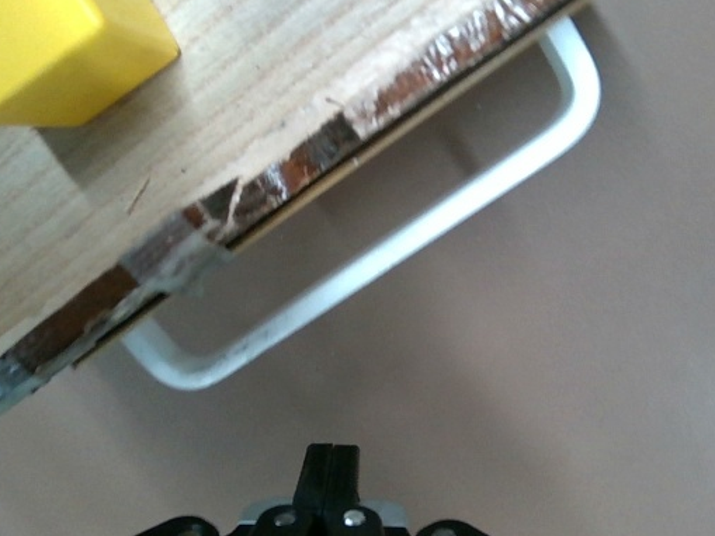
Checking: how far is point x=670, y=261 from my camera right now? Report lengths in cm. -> Approximately 29.7 cm
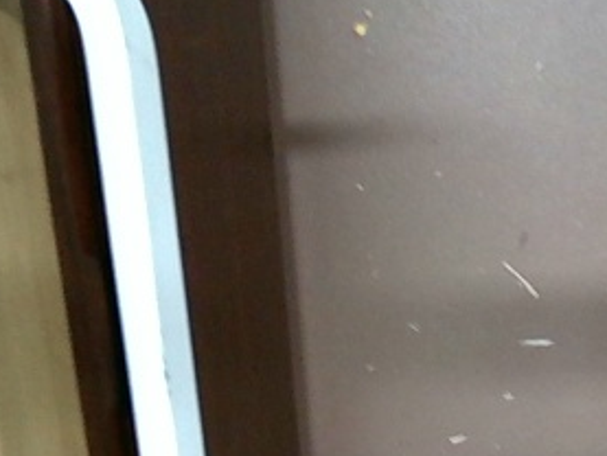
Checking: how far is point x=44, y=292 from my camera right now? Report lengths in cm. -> Approximately 17.7 cm
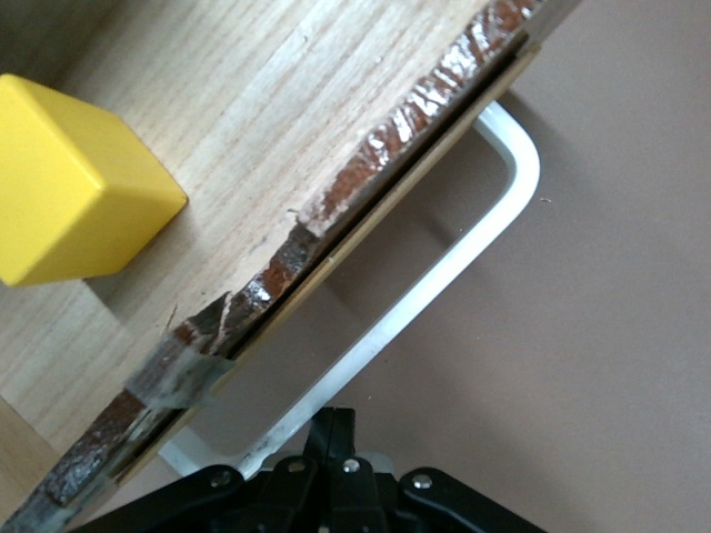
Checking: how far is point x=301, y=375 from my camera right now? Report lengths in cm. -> Approximately 30.9 cm
